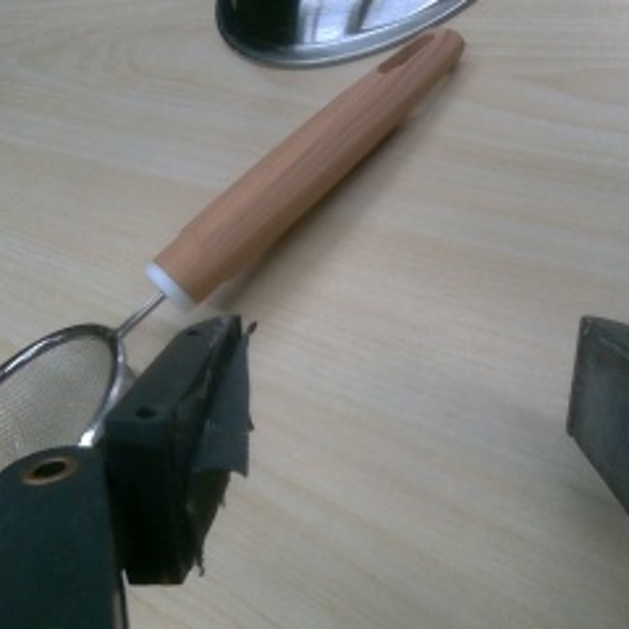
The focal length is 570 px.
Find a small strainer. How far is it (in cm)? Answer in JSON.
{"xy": [35, 410], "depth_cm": 17.8}
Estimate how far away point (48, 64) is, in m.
0.29
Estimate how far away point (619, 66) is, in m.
0.16
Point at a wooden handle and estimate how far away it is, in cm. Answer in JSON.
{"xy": [258, 208], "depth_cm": 15.8}
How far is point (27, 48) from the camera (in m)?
0.31
